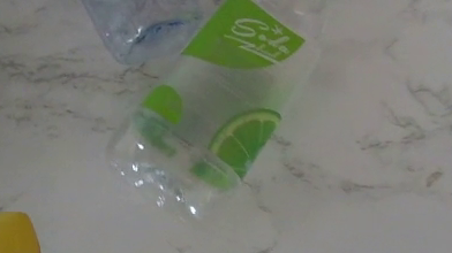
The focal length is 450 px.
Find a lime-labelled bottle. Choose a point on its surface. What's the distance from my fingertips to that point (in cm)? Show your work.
Where the fingertips would meet: pixel (264, 239), depth ≈ 9.5 cm
Lime-labelled bottle: pixel (196, 135), depth ≈ 18.6 cm
Forward = object depth - fingertip depth = 18.6 - 9.5 = 9.1 cm
Right of the fingertips ≈ -2.7 cm
Down from the fingertips ≈ -1.5 cm
Straight-line distance = √(forward² + right² + down²) = √(9.1² + (-2.7)² + (-1.5)²) = 9.6 cm
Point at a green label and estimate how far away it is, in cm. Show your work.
Position in the image: (242, 37)
Edges: (208, 20), (268, 65)
Span in the image = √((268 - 208)² + (65 - 20)²) = 75 px
Actual span ≈ 3.5 cm
Depth = focal length · actual span / span in the image = 450 · 3.5 / 75 = 21.0 cm
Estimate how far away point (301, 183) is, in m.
0.252
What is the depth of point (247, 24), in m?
0.208
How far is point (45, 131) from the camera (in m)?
0.224
